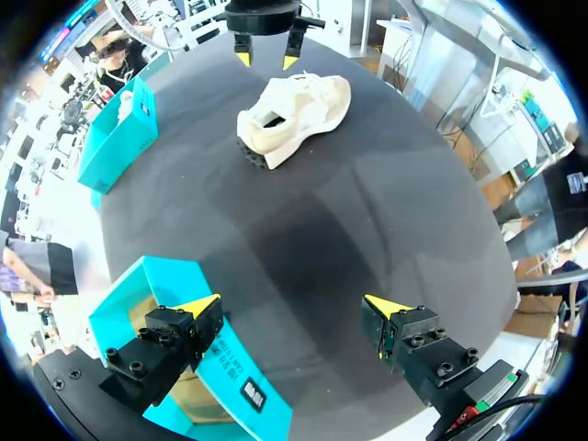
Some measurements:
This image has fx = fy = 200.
Measured from the camera, the point at (209, 313) is 8.8 cm away.
The point at (226, 377) has a depth from the camera of 20.3 cm.
Measured in 3D, the distance from the point at (287, 100) to the point at (209, 313) is 33.6 cm.
Along the camera's viewing axis, the point at (287, 100) is 29.2 cm out.
The distance from the camera to the point at (182, 141) is 42.0 cm.
Depth comparison of the point at (426, 206) and the point at (150, 167): the farther is the point at (150, 167).
